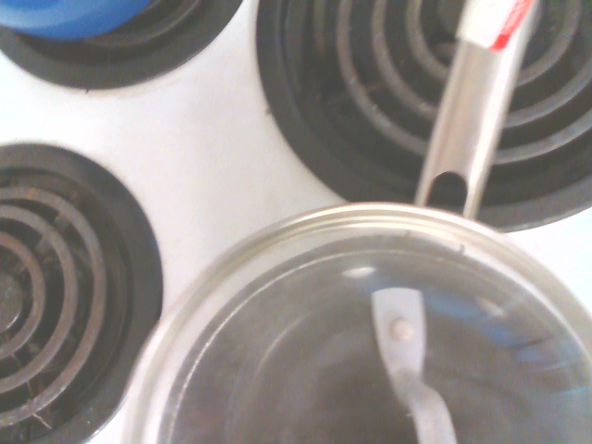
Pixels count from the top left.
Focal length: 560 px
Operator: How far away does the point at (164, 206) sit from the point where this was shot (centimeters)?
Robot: About 31.9 centimeters
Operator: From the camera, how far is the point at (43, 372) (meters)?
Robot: About 0.299 meters
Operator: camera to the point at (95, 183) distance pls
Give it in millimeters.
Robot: About 322 millimeters
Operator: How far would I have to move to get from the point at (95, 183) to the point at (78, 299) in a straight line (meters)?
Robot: About 0.066 meters
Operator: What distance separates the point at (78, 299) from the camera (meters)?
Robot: About 0.303 meters
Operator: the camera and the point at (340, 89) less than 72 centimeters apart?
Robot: Yes
